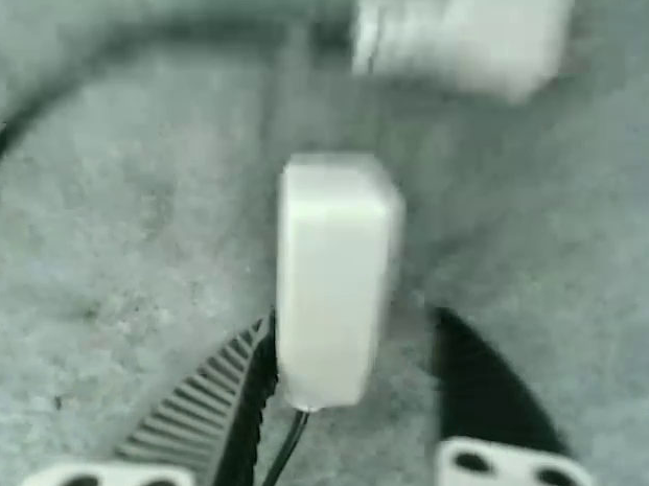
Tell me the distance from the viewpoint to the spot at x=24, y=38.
From the viewpoint of this photo, the spot at x=24, y=38 is 97mm away.

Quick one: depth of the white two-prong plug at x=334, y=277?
In camera coordinates, the white two-prong plug at x=334, y=277 has a depth of 98mm.

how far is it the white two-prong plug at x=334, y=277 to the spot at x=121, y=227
In the real scene, the white two-prong plug at x=334, y=277 and the spot at x=121, y=227 are separated by 54mm, point to point.

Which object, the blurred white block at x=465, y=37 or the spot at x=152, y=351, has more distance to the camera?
Of the blurred white block at x=465, y=37 and the spot at x=152, y=351, the one with the larger depth is the spot at x=152, y=351.

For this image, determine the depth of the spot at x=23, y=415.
The distance from the camera to the spot at x=23, y=415 comes out to 129mm.

